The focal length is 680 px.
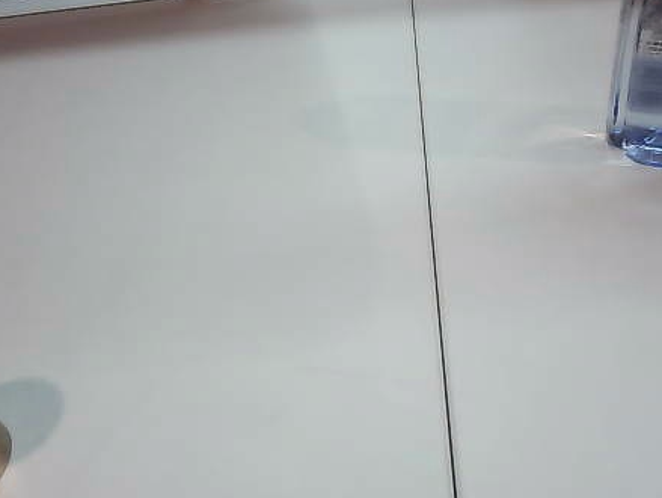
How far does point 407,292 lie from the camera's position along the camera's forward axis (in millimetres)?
301

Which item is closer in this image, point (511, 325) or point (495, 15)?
point (511, 325)

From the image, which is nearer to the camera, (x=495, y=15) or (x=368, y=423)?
(x=368, y=423)

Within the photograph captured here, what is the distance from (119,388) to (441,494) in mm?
137

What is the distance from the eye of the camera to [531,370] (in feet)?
0.84

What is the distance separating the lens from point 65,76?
557 mm

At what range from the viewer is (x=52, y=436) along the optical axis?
264mm

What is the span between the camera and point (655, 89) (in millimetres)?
332

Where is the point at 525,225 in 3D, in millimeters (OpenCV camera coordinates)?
(93, -11, 327)

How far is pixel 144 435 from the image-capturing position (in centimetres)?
25.8

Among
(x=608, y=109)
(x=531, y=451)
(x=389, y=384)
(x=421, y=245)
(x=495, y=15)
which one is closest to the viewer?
(x=531, y=451)

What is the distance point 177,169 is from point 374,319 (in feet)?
0.60

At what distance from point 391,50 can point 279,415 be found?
337mm

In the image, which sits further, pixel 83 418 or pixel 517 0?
pixel 517 0

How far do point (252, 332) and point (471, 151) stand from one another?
0.17 meters

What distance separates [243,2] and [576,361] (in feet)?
1.65

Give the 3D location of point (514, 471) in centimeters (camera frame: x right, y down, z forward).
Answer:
(6.1, 7.4, 22.2)

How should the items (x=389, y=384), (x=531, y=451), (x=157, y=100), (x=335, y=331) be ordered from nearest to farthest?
(x=531, y=451) → (x=389, y=384) → (x=335, y=331) → (x=157, y=100)

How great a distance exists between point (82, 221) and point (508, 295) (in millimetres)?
235

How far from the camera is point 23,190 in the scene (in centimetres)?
42.1

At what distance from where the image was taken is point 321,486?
0.23 m

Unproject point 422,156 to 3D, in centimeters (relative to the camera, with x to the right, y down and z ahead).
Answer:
(5.2, -5.2, 39.0)

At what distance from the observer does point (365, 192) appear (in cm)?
36.9
